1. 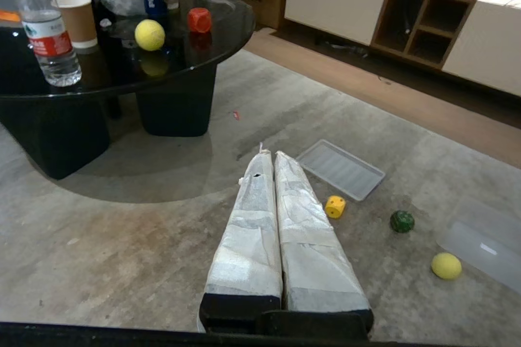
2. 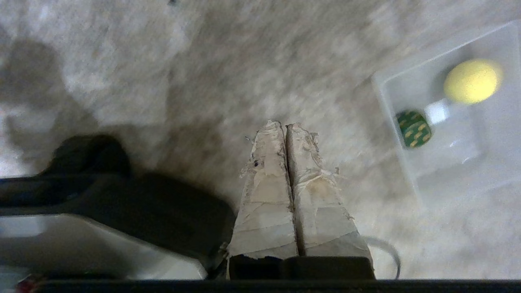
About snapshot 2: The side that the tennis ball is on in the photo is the right.
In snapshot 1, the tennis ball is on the left.
